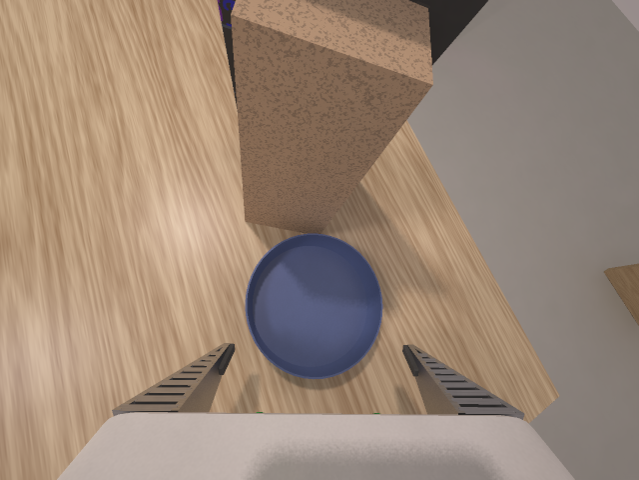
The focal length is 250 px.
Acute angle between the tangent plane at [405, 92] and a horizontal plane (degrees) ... 90
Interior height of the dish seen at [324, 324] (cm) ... 1.6
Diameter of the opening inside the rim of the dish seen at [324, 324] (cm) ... 9.1
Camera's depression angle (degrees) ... 67
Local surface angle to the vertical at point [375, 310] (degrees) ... 8
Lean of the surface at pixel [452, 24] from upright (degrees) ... 14
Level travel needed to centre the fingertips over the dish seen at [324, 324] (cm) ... 2.7
